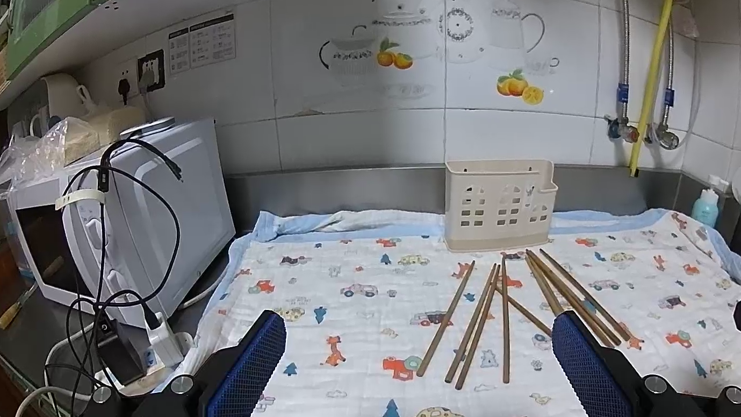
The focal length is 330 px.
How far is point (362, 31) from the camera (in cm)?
52.7
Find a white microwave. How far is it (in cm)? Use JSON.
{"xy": [150, 239], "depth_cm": 33.8}
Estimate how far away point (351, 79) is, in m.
0.565
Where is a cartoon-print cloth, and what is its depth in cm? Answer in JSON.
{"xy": [344, 402], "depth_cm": 29.4}
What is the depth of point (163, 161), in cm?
36.2
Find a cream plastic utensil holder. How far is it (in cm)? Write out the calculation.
Location: (500, 205)
Edge pixels: (501, 160), (501, 249)
Size in pixels = 249 - 160 = 89 px
Real size: about 15.4 cm
Depth = focal length * real size / size in pixels = 330 * 15.4 / 89 = 57.1 cm
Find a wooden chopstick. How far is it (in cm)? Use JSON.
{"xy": [446, 319], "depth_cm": 40.7}
